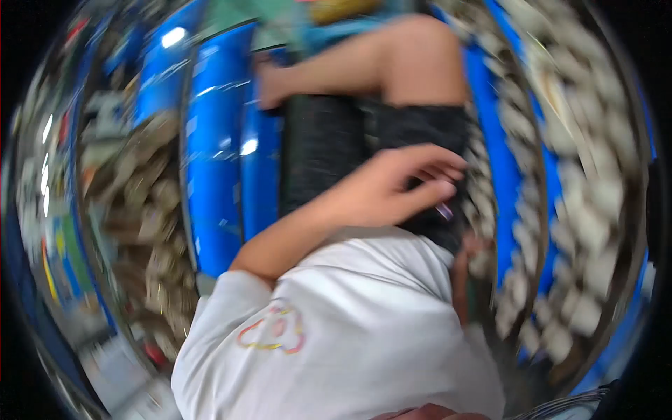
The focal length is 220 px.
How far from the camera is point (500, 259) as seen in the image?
53.8 cm

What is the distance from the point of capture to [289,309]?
0.756 feet

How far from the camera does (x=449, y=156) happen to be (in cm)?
21.4

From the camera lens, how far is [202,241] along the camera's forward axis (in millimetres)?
901

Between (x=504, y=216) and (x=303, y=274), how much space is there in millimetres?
616

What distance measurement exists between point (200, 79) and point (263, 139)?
0.49 meters

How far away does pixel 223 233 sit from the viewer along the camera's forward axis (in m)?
0.90

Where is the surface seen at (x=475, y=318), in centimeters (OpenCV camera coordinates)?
(80.9, 60.0, 92.0)

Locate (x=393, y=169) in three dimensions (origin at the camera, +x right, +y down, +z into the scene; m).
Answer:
(0.062, -0.046, 0.216)

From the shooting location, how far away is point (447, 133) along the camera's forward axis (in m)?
0.30

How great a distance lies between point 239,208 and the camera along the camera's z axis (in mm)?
749

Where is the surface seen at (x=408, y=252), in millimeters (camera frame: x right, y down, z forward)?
(116, 62, 320)

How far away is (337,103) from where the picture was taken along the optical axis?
0.44 meters

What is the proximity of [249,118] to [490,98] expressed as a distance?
789 mm

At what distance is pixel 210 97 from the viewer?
26.66 inches
